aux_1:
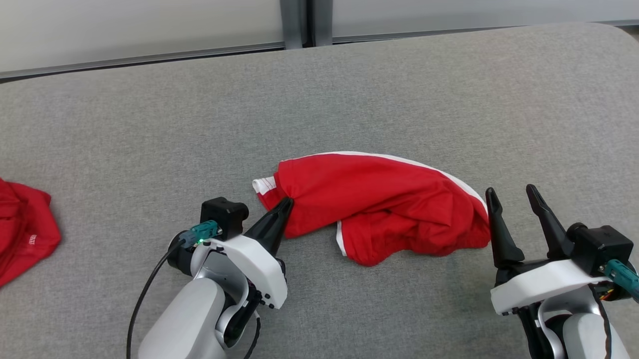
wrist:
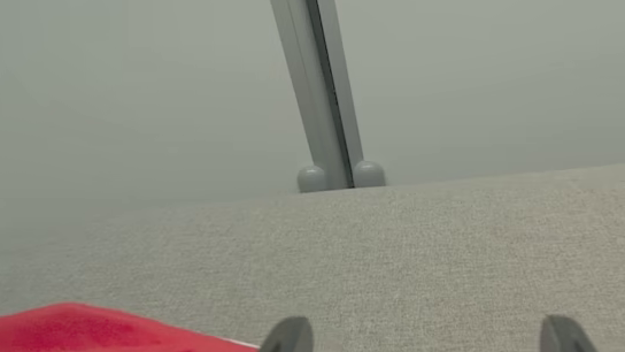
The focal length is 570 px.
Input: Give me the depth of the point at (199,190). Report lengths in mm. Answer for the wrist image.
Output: 794 mm
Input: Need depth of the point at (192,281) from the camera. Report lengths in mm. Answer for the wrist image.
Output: 324 mm
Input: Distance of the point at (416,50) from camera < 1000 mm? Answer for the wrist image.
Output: yes
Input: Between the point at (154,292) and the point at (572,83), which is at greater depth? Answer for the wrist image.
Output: the point at (572,83)
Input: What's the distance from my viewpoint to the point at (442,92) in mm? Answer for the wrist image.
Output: 673 mm
